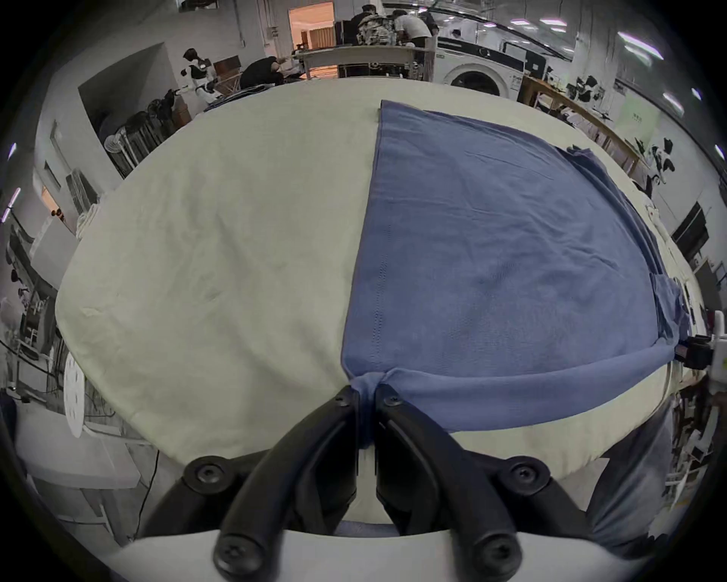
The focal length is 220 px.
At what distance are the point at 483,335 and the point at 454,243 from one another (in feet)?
0.292

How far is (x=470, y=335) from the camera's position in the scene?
6.58 inches

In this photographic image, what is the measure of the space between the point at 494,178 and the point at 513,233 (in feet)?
0.270

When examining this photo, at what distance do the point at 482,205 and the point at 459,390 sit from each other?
0.625ft

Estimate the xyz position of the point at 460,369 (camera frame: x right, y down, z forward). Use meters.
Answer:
(0.079, 0.064, 0.159)

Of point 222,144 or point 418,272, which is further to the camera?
point 222,144

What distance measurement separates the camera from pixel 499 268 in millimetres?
185

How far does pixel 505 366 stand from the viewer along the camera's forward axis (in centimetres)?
15.9

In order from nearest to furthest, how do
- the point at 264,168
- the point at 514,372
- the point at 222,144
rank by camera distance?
the point at 514,372 → the point at 264,168 → the point at 222,144

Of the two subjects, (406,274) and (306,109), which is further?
(306,109)

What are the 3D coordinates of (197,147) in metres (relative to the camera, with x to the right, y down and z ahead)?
(-0.333, -0.287, 0.280)

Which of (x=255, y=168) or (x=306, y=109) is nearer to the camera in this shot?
(x=255, y=168)

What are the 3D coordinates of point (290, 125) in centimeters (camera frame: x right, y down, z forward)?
(-12.0, -27.1, 27.2)

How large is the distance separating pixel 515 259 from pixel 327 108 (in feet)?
1.350

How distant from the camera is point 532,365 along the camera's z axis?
0.519 ft

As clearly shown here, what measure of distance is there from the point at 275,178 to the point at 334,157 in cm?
7.0

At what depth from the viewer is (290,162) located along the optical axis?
0.212 metres

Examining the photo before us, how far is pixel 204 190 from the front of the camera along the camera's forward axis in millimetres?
200

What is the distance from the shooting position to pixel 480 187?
0.209 meters

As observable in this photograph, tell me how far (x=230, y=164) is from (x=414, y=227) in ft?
0.842

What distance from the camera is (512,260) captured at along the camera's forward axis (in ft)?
0.617

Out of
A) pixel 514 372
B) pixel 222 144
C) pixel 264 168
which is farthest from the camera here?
pixel 222 144

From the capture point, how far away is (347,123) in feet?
0.867
